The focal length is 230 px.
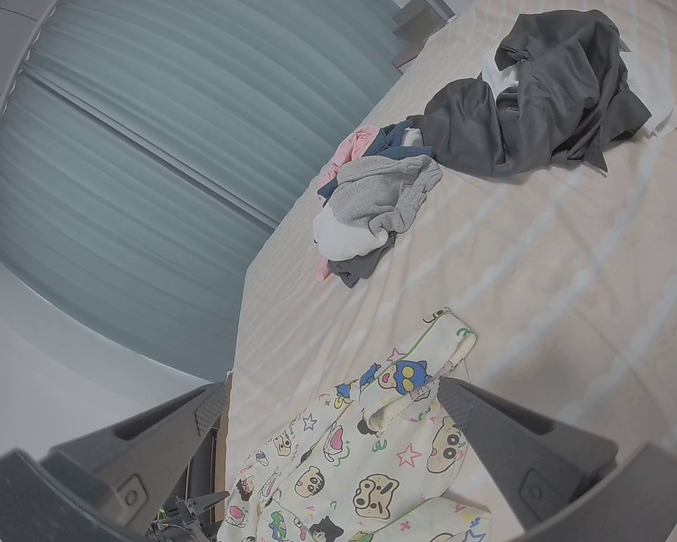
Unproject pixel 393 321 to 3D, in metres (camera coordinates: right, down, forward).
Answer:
(0.073, 0.067, 0.297)

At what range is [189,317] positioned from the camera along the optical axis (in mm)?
1555

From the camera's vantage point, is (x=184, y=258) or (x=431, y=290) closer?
(x=431, y=290)

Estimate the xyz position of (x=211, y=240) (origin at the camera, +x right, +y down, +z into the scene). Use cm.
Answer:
(-82.9, -19.8, 135.7)

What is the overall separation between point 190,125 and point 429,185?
1350 mm

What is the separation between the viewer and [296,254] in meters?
0.74

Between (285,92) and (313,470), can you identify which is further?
(285,92)

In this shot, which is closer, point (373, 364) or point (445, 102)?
point (373, 364)

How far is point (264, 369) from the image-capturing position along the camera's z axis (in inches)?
20.39

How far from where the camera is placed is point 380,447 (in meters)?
0.20

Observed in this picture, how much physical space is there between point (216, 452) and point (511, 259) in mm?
2186

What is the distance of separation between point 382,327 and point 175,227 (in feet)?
4.87

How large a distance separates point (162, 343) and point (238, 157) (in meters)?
1.61

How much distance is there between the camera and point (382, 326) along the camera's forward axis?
1.009 ft

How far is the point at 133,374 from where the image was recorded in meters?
1.33

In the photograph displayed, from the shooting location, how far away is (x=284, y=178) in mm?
1310

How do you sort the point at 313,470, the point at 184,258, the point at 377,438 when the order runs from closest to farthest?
1. the point at 377,438
2. the point at 313,470
3. the point at 184,258

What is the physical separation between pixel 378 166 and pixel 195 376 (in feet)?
7.66

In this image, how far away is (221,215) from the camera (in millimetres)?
1299

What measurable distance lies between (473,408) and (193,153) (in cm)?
151.1

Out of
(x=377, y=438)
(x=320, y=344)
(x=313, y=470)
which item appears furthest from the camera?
(x=320, y=344)

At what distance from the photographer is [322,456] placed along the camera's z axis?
0.836ft

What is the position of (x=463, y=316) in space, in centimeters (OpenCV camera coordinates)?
(13.5, 4.8, 22.7)
